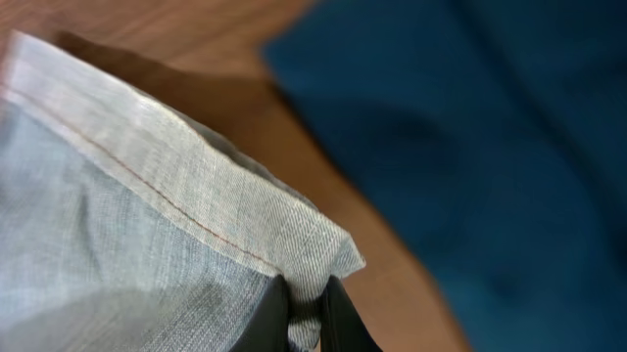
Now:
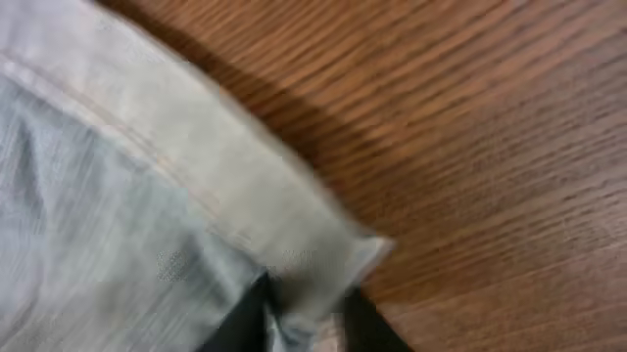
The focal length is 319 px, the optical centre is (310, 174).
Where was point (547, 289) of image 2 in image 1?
out of view
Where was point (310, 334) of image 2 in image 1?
out of view
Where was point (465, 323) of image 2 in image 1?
out of view
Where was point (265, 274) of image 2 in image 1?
on the gripper
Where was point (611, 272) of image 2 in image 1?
out of view
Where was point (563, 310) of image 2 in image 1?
out of view
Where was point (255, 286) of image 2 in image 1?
on the gripper
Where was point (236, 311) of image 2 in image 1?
on the gripper
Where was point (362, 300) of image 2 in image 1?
on the gripper
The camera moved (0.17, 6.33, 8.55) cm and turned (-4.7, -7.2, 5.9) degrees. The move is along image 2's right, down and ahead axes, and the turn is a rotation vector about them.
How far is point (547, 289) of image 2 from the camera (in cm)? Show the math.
In image 1: out of view, so can't triangulate
Estimated depth: about 8.4 cm
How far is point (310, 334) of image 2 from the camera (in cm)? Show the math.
In image 1: out of view, so can't triangulate
Estimated depth: about 9.6 cm
